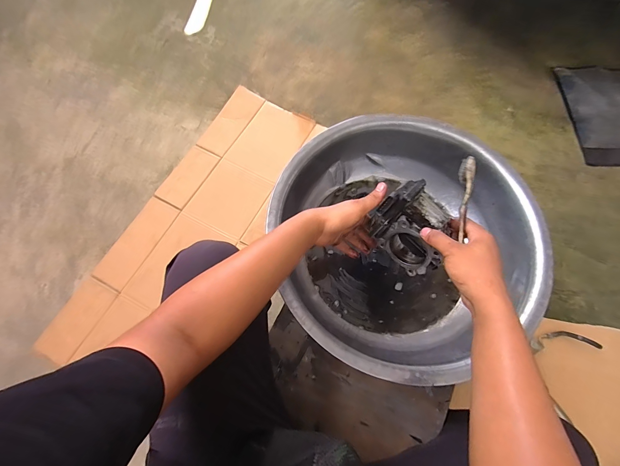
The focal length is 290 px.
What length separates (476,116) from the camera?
48.73 inches

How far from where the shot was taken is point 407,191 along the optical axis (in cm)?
42.7

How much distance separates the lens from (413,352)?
54.3 cm

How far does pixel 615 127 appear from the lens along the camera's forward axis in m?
1.265

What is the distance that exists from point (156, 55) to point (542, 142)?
171.0 centimetres

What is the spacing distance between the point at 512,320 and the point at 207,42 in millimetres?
1549

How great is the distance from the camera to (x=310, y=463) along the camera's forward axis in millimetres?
358

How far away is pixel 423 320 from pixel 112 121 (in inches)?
52.79

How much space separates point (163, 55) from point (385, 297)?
1.400 m

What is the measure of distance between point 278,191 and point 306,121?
29.98 inches

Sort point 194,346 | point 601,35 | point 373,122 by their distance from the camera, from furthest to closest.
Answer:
point 601,35 > point 373,122 > point 194,346

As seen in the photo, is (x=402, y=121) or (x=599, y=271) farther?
(x=599, y=271)

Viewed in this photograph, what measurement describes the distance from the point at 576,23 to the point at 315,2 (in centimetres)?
127.5

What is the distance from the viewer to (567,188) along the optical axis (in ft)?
3.874

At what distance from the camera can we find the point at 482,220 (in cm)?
62.0

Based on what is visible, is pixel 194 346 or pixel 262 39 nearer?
pixel 194 346

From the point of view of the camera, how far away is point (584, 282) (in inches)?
41.36

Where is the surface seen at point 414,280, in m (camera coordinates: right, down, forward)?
(0.228, 0.104, 0.630)

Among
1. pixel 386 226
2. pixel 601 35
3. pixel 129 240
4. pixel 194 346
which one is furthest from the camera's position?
pixel 601 35

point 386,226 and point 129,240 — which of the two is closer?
point 386,226

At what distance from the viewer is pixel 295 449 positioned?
0.374 metres

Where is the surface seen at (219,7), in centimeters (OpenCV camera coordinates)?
(-43.3, -107.7, 138.1)

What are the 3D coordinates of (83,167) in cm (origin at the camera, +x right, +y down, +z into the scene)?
(-86.2, -24.8, 109.6)
